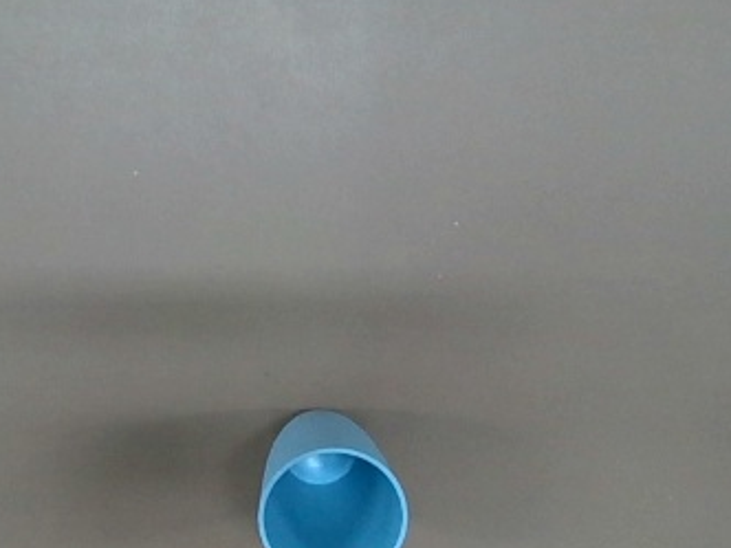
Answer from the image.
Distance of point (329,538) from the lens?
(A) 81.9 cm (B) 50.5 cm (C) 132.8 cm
B
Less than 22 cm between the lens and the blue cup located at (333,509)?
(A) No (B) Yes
A
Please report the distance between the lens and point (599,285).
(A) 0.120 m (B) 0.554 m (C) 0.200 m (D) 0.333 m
B
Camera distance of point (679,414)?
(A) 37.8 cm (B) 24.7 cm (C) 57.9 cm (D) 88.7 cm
C
